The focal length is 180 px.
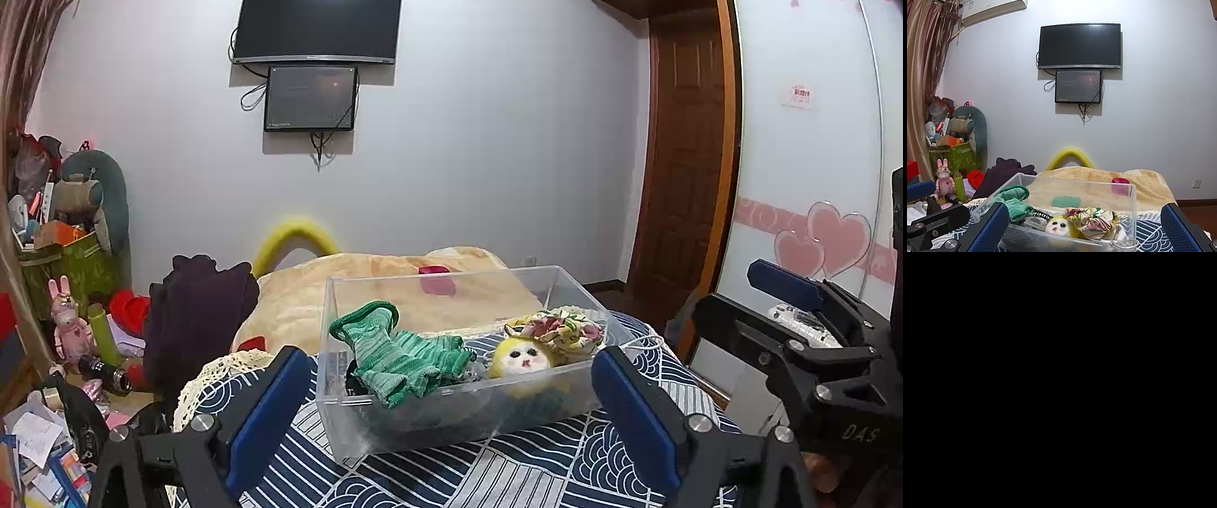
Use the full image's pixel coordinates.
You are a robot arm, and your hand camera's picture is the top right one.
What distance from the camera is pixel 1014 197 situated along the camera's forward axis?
29.2 centimetres

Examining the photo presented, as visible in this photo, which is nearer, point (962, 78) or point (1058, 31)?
point (1058, 31)

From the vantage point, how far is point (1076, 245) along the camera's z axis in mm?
198

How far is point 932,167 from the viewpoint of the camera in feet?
4.95

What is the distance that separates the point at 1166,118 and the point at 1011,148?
59.24 inches

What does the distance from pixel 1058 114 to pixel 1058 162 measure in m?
0.45

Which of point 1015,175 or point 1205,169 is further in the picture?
point 1205,169

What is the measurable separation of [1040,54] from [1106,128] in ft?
2.96

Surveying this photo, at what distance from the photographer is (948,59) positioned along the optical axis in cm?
192.8

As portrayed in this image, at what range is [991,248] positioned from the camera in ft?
0.26

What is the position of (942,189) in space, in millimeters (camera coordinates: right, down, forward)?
(-782, 367, 958)

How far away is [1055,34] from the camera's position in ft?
5.13

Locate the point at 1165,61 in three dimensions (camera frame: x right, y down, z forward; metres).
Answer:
(0.905, -0.623, 1.419)

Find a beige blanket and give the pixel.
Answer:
(1095, 179)

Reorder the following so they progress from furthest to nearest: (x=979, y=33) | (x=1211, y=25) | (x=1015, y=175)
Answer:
(x=979, y=33) → (x=1211, y=25) → (x=1015, y=175)

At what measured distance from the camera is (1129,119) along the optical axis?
1.54 meters

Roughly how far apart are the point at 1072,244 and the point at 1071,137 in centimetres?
147.8

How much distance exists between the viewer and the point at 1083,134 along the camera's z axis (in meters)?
1.65
